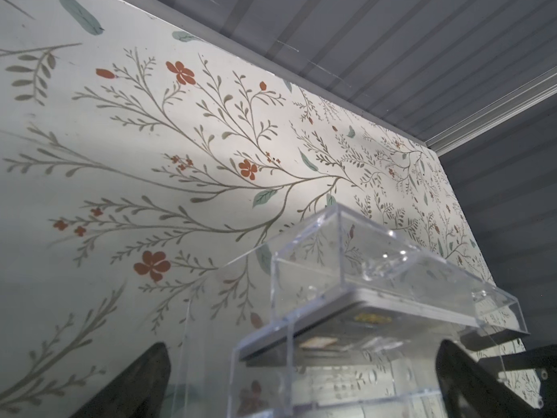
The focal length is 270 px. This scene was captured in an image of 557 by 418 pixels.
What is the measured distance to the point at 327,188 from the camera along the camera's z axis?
25.4 centimetres

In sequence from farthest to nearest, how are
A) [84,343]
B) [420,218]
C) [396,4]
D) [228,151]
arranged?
[420,218] → [396,4] → [228,151] → [84,343]

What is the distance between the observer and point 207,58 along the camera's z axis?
0.698ft

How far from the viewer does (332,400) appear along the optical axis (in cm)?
16.9

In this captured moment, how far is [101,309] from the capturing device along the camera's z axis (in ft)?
0.383

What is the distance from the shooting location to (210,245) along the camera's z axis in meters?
0.157

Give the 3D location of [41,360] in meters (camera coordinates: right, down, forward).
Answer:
(-0.081, 0.049, 0.101)

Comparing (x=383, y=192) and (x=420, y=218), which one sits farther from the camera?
(x=420, y=218)

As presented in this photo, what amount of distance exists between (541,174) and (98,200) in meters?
0.736

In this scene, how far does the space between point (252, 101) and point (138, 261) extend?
0.152 meters

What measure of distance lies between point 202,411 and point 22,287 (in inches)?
3.31

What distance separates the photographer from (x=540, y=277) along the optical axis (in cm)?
51.3

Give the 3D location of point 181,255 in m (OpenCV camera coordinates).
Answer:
(-0.049, 0.022, 0.145)

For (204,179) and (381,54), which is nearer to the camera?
(204,179)

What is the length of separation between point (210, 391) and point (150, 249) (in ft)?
0.223

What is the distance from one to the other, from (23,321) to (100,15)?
15.8 cm

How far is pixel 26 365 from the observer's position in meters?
0.099

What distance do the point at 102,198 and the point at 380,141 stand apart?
1.201ft

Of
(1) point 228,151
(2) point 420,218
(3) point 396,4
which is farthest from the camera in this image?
(2) point 420,218

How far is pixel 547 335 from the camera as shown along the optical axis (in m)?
0.504

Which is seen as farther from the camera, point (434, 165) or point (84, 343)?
point (434, 165)

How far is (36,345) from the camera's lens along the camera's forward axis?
0.102 meters

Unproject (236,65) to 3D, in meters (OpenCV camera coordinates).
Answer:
(-0.036, -0.116, 0.233)
